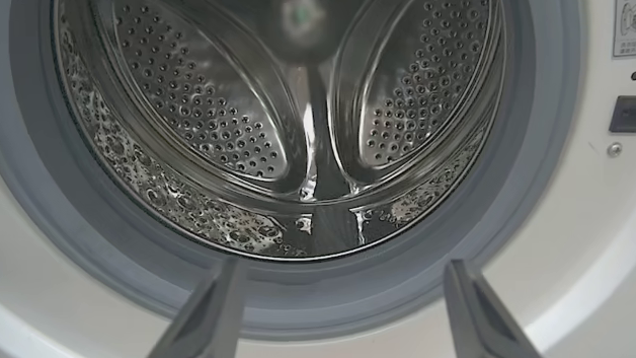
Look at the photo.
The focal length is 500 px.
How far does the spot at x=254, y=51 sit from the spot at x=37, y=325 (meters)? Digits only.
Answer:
0.382
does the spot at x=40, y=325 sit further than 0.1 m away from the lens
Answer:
Yes.
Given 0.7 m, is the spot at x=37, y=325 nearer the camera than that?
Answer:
Yes.
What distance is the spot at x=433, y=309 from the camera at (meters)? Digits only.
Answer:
0.326
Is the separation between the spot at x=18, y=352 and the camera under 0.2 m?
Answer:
No.
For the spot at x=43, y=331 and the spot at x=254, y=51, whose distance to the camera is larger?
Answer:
spot at x=254, y=51
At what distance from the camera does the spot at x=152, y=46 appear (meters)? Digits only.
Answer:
0.613
